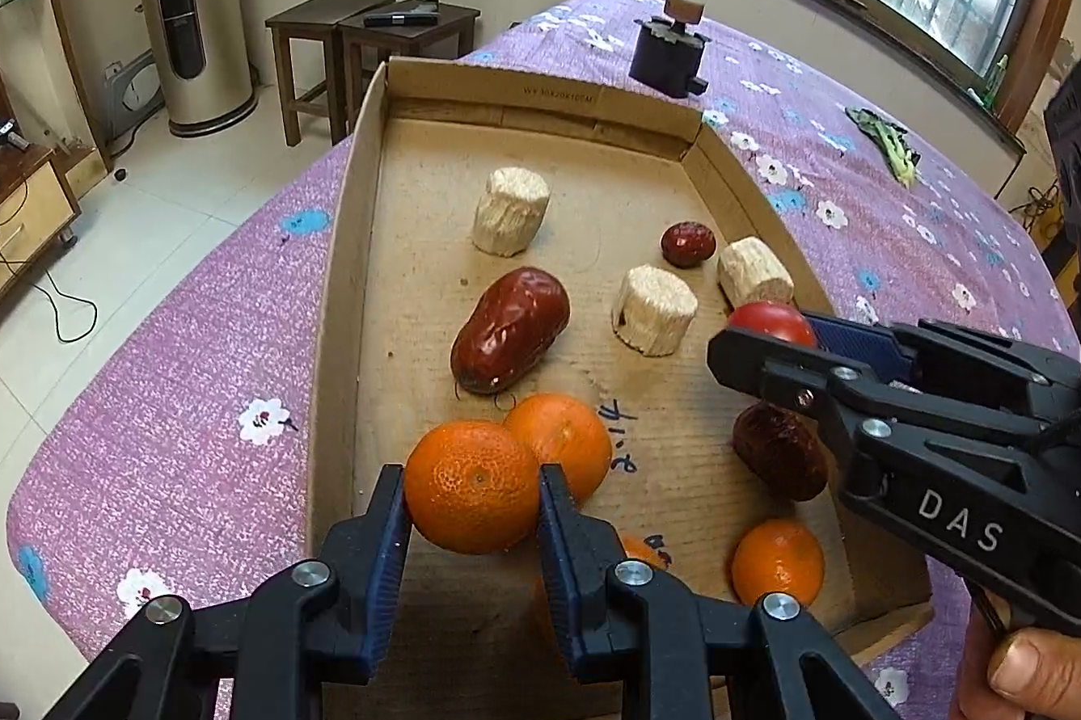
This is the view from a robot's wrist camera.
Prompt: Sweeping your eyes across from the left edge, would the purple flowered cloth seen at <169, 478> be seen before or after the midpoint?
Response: Before.

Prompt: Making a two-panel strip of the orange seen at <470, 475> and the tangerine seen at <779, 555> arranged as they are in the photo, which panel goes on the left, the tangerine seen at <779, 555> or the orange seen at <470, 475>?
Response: The orange.

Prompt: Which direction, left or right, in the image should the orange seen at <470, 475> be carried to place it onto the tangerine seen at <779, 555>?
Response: Right.

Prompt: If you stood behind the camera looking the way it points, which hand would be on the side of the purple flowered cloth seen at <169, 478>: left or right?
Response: Left.

